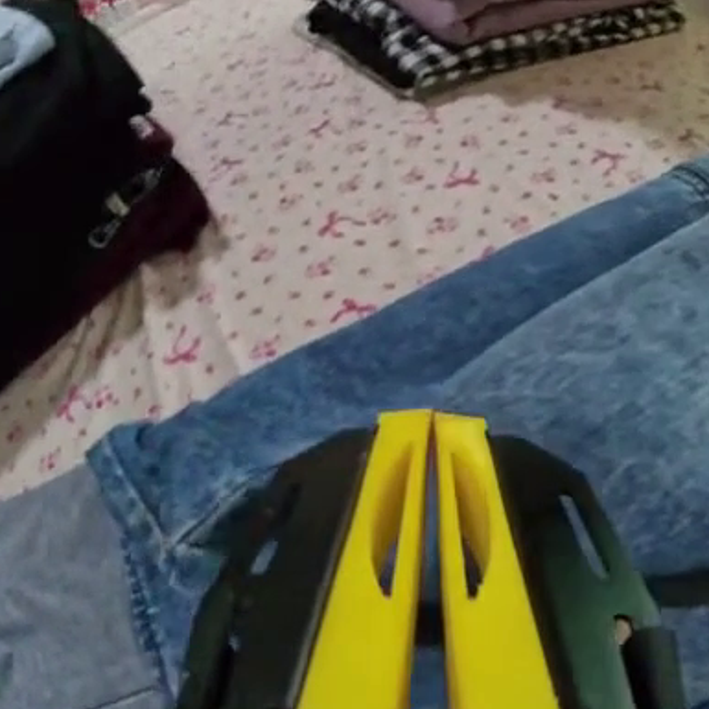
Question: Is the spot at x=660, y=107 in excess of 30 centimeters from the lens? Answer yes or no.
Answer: yes

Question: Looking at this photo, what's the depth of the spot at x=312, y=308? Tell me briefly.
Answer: 37.1 centimeters, roughly.

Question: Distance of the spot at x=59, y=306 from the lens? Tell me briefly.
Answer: Looks like 39.9 centimeters.

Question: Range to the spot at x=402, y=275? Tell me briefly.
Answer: Depth: 37.0 centimeters.

